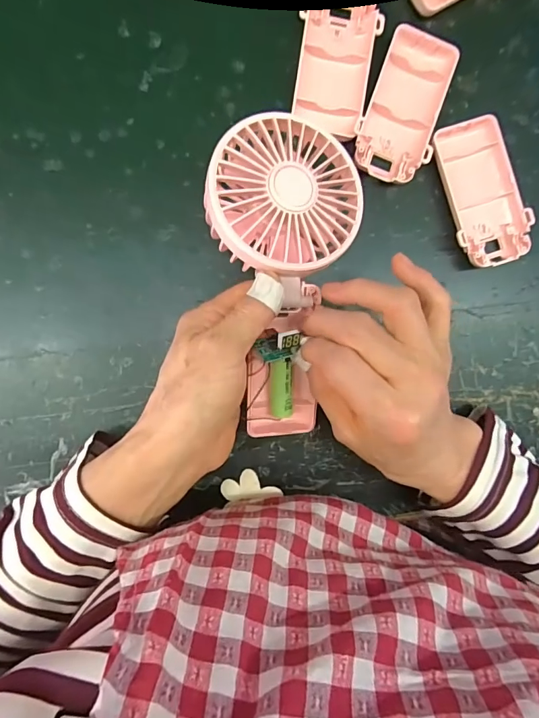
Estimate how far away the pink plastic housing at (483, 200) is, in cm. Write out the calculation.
Opposite edges: (461, 122), (504, 264)
Physical size ≈ 10.1 cm
Size in the image = √((504 − 461)² + (264 − 122)²) = 148 px
Focal length ≈ 430 px
Depth = focal length × physical size ÷ size in the image = 430 × 10.1 ÷ 148 = 29.3 cm
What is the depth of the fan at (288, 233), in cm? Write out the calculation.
Opposite edges: (253, 114), (312, 429)
Physical size ≈ 18.4 cm
Size in the image = √((312 − 253)² + (429 − 114)²) = 320 px
Depth = focal length × physical size ÷ size in the image = 430 × 18.4 ÷ 320 = 24.7 cm
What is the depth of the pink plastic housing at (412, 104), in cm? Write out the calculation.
Opposite edges: (432, 35), (383, 182)
Physical size ≈ 10.2 cm
Size in the image = √((432 − 383)² + (182 − 35)²) = 155 px
Depth = focal length × physical size ÷ size in the image = 430 × 10.2 ÷ 155 = 28.3 cm
